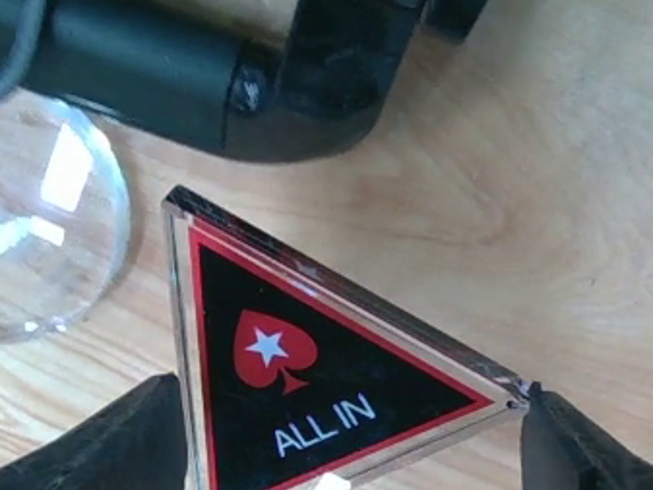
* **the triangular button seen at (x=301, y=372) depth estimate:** 6 in
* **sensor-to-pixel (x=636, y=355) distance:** 7 in
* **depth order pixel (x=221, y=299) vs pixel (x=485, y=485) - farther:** pixel (x=485, y=485)
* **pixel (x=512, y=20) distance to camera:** 6 in
